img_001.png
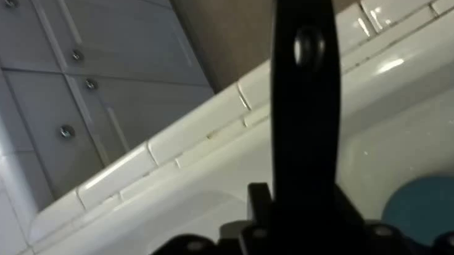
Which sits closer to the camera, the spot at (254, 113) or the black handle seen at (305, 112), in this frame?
the black handle seen at (305, 112)
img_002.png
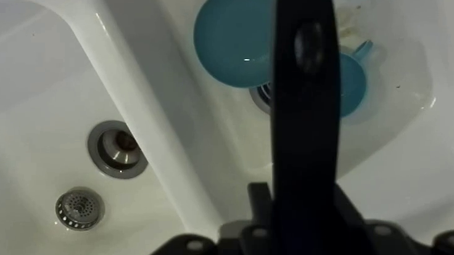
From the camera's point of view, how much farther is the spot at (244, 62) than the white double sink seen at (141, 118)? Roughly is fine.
11 cm
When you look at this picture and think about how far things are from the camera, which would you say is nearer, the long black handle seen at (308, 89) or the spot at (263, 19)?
the long black handle seen at (308, 89)
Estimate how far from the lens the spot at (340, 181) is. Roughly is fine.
66 cm
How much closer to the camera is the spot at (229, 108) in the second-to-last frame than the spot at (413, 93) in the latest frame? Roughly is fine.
14 cm
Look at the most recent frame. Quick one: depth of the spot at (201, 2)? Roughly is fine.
67 cm
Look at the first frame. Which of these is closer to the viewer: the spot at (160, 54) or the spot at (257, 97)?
the spot at (257, 97)
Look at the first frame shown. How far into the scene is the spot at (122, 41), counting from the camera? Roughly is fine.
123 cm
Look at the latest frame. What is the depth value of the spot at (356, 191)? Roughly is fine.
62 cm
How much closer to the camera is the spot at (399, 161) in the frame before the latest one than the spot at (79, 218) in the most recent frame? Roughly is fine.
21 cm
